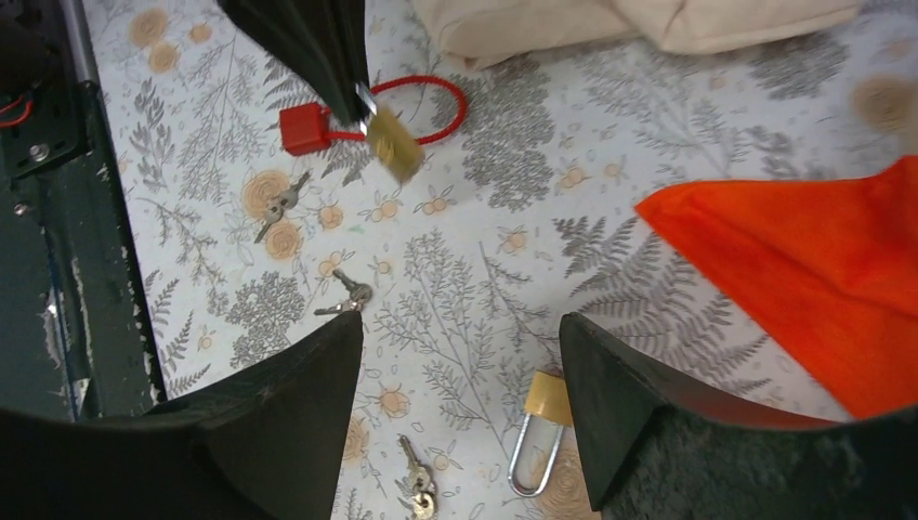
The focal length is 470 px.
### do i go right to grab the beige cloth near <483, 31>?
Yes.

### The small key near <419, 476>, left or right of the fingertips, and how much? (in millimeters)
Left 26 millimeters.

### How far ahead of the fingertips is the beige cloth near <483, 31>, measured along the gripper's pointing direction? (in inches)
About 8.9 inches.

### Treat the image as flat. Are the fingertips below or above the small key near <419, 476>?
Above.

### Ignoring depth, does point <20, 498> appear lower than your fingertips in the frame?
Yes.

